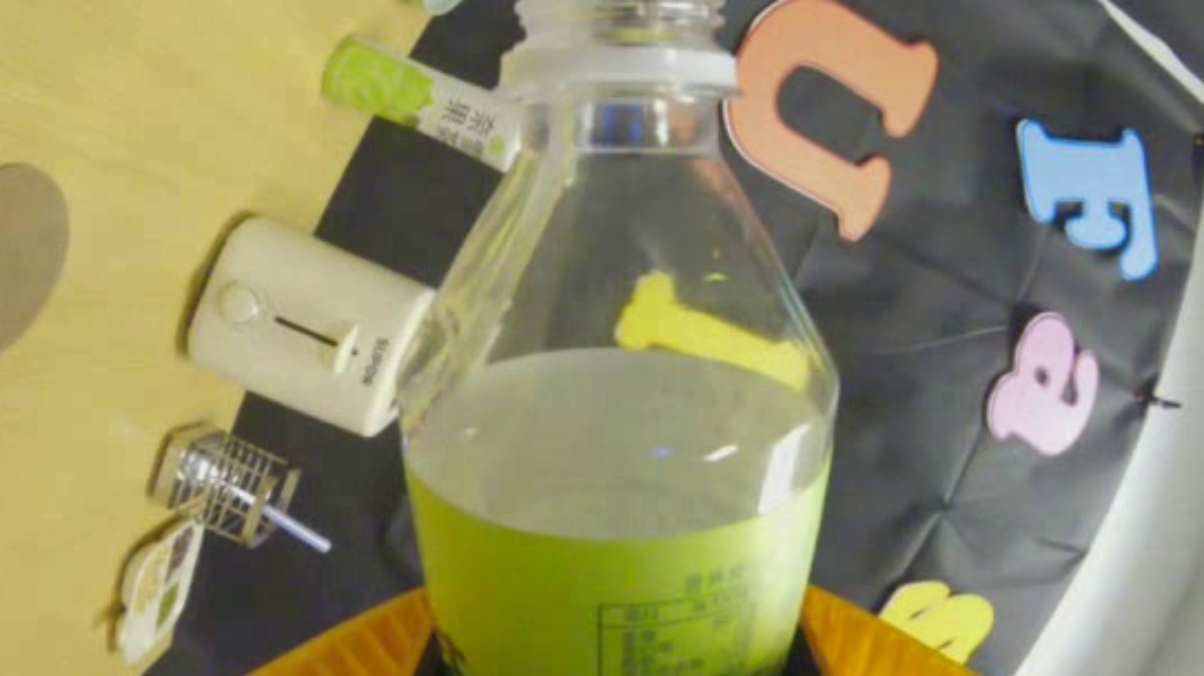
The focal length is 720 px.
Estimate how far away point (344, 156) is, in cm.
77.4
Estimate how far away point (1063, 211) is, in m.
0.964
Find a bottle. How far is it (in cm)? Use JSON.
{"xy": [619, 386], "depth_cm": 8.8}
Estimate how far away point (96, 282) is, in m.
0.378
